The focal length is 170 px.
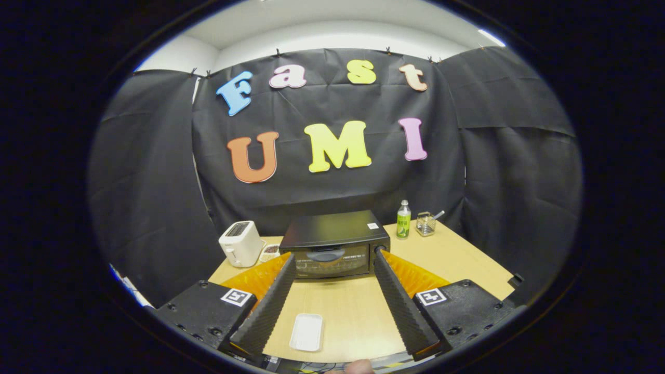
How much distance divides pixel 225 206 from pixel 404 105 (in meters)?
1.39

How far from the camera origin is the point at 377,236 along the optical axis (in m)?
0.46

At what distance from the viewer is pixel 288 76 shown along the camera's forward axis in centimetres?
80.1

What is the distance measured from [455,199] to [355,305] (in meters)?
1.07

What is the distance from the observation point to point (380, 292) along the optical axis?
38.6cm

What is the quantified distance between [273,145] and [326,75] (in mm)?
622

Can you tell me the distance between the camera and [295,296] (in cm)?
38.2

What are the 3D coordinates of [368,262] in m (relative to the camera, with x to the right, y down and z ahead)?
(0.097, 0.258, 0.466)

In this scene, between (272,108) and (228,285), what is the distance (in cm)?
104.3

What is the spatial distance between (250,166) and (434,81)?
4.796 ft

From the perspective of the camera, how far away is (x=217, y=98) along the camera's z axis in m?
0.77

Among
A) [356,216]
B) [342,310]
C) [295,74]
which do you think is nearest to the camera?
[342,310]

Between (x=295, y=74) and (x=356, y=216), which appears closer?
(x=356, y=216)

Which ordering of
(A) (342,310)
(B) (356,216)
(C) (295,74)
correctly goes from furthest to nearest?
(C) (295,74)
(B) (356,216)
(A) (342,310)

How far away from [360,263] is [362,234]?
109mm

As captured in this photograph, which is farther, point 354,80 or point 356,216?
point 354,80

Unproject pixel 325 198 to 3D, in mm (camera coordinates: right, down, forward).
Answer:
(-67, 58, 946)

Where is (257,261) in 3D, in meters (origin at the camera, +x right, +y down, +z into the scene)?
(-0.331, 0.344, 0.580)

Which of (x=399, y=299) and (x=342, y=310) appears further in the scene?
(x=342, y=310)

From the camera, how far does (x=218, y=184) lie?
2.826ft

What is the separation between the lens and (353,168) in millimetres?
940

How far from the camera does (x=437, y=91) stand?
0.85m

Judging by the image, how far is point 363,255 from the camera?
0.46m
